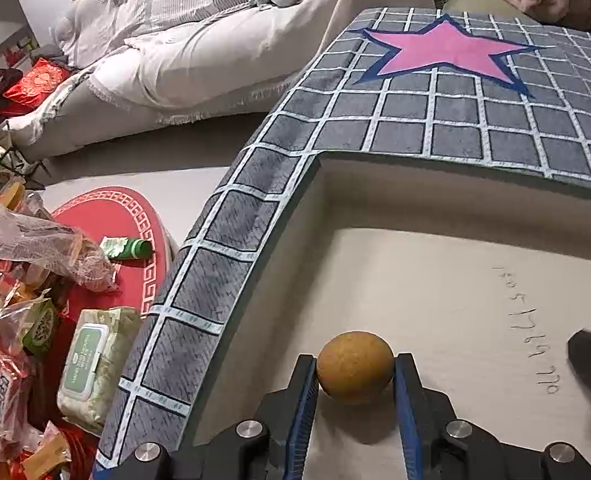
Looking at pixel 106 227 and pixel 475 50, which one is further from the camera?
pixel 106 227

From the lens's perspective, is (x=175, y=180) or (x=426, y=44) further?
(x=175, y=180)

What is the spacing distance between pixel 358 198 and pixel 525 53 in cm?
30.1

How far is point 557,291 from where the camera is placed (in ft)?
0.383

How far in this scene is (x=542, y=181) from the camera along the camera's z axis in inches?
4.83

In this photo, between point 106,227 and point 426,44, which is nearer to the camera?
point 426,44

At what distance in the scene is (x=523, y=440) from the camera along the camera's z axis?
0.284 ft

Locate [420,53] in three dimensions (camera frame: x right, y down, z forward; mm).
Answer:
(118, -195, 296)

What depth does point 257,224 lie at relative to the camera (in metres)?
0.195

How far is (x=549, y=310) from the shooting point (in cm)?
11.3

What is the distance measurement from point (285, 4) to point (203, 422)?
3.568 feet

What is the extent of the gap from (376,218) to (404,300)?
47 mm

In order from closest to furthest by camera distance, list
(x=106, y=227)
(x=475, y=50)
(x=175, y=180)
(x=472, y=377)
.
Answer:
(x=472, y=377) → (x=475, y=50) → (x=106, y=227) → (x=175, y=180)

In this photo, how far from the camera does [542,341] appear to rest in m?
0.107

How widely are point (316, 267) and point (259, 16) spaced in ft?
3.266

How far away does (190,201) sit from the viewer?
112.0 cm

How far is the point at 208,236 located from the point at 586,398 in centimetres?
20.0

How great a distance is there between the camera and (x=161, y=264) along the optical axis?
48.3 cm

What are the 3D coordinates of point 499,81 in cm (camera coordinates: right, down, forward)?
(16.9, -14.5, 23.7)

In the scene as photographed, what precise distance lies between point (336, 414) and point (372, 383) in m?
0.026

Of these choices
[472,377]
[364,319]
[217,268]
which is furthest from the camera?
[217,268]

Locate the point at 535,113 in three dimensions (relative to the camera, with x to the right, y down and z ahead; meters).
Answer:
(0.176, -0.103, 0.200)

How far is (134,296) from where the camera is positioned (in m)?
0.459
